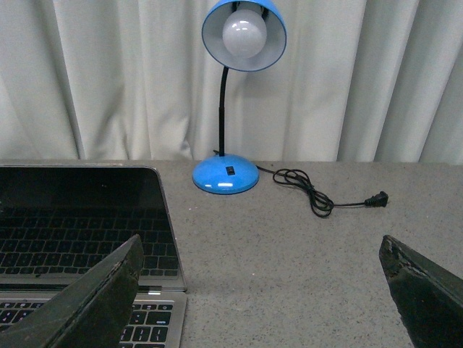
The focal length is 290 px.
- Measured only along the gripper's pointing direction, how far away from the fingertips is the blue lamp (mm)? Reply in plain English.
- Counting only the direction the gripper points, the blue lamp is ahead of the jaw tips by 337 mm.
- What vertical offset, in the gripper frame, lies between the blue lamp and the gripper's approach axis (mm)? Reply in plain English.
- Seen from the wrist camera, the blue lamp sits off the gripper axis vertically, at 47 mm up.
